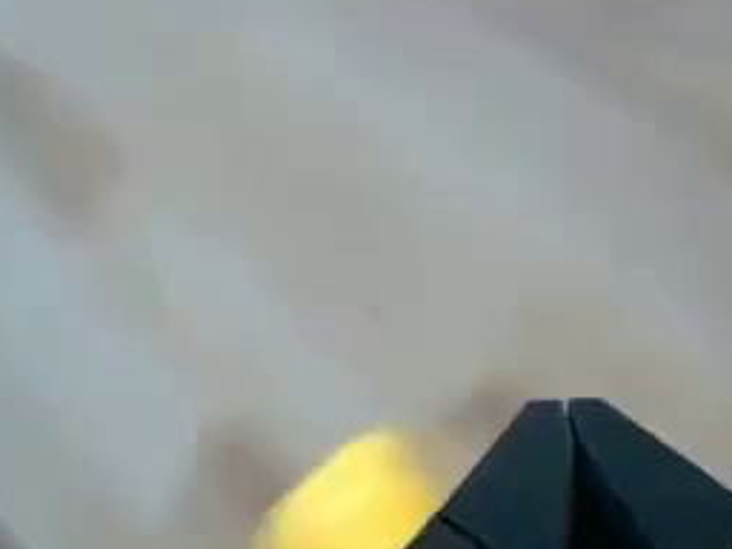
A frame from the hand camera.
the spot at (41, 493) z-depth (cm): 30.2
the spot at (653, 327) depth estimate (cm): 19.2
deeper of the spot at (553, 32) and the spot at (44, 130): spot at (44, 130)
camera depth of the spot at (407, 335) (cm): 22.7
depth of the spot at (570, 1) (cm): 20.1
